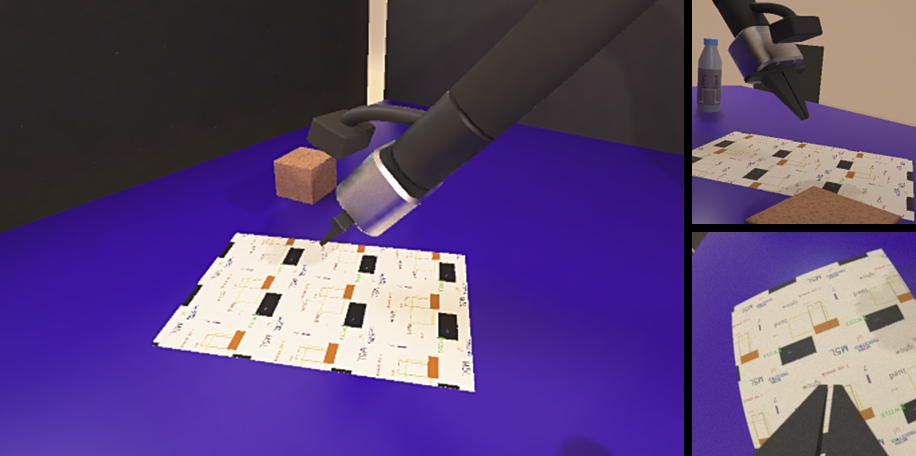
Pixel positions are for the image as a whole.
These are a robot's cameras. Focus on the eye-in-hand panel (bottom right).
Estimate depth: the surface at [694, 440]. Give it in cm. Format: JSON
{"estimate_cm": 19.5}
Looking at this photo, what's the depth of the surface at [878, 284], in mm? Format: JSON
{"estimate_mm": 173}
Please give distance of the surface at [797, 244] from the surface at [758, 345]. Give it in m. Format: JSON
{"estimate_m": 0.153}
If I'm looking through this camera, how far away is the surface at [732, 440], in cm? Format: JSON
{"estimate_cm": 17.5}
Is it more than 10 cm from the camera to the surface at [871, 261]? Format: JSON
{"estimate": true}
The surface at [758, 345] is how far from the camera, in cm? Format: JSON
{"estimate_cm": 19.8}
